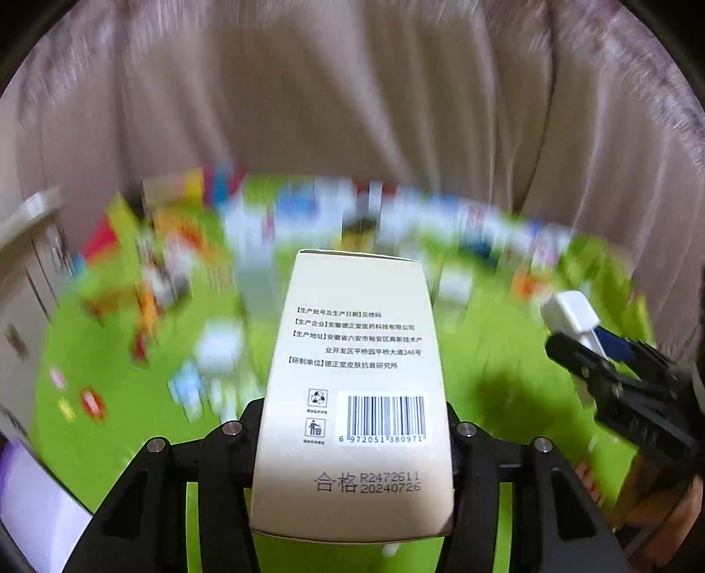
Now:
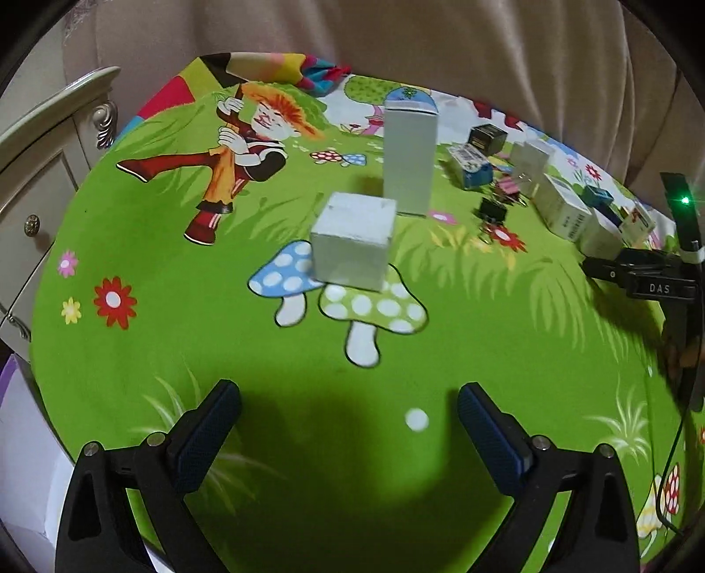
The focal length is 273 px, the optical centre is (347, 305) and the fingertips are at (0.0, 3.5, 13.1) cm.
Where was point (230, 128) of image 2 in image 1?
[148, 265]
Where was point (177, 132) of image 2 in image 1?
[111, 269]
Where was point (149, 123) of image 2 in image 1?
[90, 264]
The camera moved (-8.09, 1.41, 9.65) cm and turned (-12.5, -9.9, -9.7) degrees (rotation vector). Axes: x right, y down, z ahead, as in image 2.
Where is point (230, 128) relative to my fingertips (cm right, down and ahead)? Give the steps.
Match in image 1: (148, 265)
Lens distortion: too large to triangulate
Estimated depth ≈ 21.2 cm
Right of the camera ≈ -11.7 cm
Down from the camera ≈ -17.7 cm
Offset = (right, down, depth) − fingertips = (-11.7, -17.7, 21.2) − (0.0, 3.5, 13.1) = (-11.7, -21.2, 8.1) cm
Between the fingers? no
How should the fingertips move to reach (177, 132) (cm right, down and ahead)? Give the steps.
Match in image 1: (111, 269)
Lens distortion: too large to triangulate
Estimated depth ≈ 16.9 cm
Right of the camera ≈ -15.0 cm
Down from the camera ≈ -15.3 cm
Offset = (right, down, depth) − fingertips = (-15.0, -15.3, 16.9) − (0.0, 3.5, 13.1) = (-15.0, -18.8, 3.8) cm
Between the fingers? no
